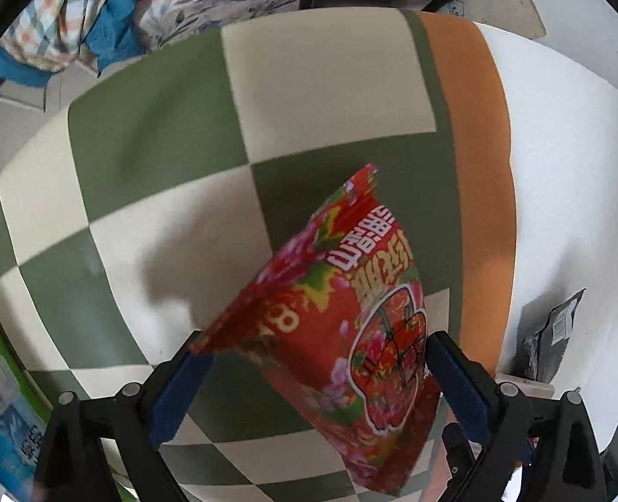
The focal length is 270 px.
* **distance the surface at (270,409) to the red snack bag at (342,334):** 84 mm
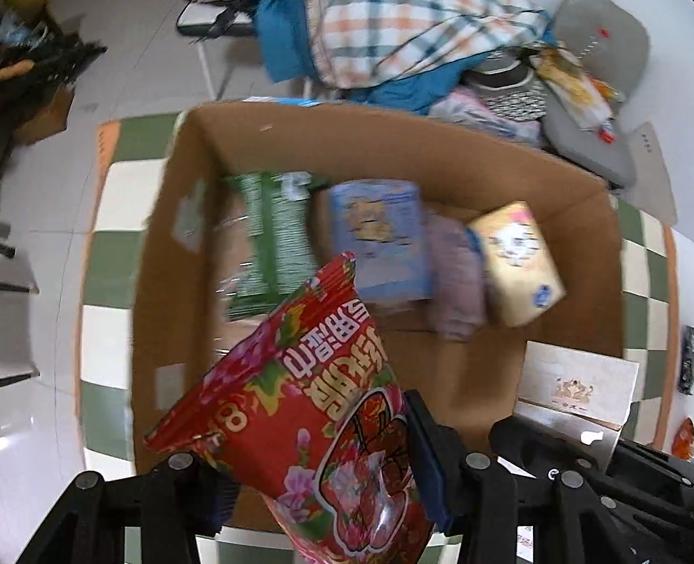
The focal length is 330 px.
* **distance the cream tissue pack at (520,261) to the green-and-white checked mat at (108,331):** 367 mm
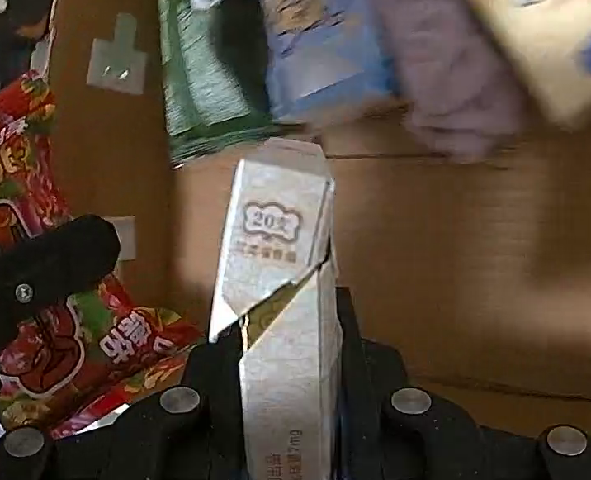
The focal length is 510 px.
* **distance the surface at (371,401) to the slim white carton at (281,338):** 20 mm
